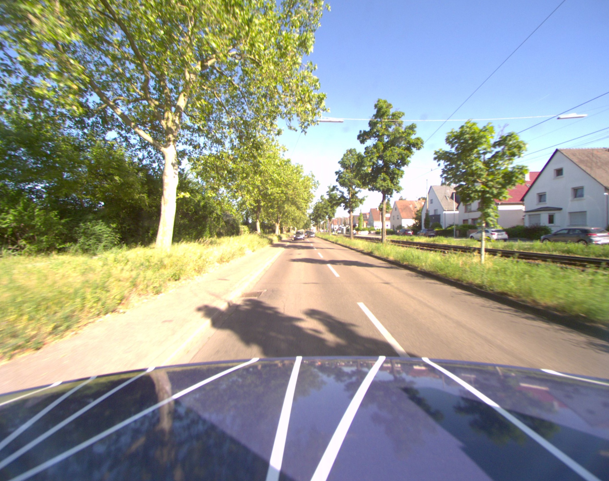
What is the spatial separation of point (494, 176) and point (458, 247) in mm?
15596

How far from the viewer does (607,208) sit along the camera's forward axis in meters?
25.4

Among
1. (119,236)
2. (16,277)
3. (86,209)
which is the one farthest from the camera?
(119,236)

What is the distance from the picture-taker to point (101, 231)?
11.6m

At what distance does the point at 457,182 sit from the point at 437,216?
52812 mm

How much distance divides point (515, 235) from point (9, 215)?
39.9m

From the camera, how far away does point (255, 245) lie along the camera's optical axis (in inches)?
723

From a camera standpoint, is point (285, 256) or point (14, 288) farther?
point (285, 256)

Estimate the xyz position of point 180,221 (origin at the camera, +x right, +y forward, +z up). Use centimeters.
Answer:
(-1098, 2147, 168)

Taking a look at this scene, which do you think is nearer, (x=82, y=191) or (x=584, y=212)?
(x=82, y=191)

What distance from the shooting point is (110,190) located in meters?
11.0

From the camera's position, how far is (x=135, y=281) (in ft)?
16.8

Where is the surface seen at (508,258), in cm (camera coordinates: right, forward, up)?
(1188, 1461, -102)

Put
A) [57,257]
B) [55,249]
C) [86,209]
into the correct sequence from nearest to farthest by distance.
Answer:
[55,249] < [57,257] < [86,209]

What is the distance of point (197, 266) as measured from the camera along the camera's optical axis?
7750 mm

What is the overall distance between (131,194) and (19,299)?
29.9 ft

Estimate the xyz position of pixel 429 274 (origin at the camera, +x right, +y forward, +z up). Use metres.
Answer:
(3.99, 7.99, -1.08)

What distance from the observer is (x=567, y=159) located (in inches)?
1122

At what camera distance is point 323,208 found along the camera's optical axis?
155 feet

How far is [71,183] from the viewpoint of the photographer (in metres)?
10.2

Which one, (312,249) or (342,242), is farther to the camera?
(342,242)

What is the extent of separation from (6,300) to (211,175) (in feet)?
30.4

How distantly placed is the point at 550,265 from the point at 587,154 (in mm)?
30895
